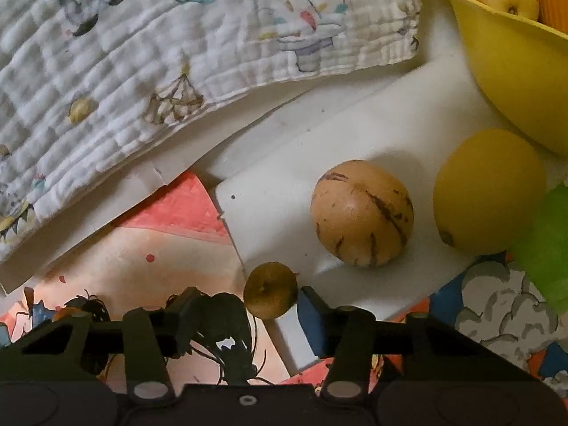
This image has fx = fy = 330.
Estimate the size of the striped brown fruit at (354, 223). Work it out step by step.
Actual size ≈ 4.5 cm
Endpoints: (333, 254), (390, 173)
Size in pixels = sqrt((390 - 333)^2 + (254 - 173)^2) = 99 px
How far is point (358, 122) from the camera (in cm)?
21.3
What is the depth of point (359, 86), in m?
0.217
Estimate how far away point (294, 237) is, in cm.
19.2
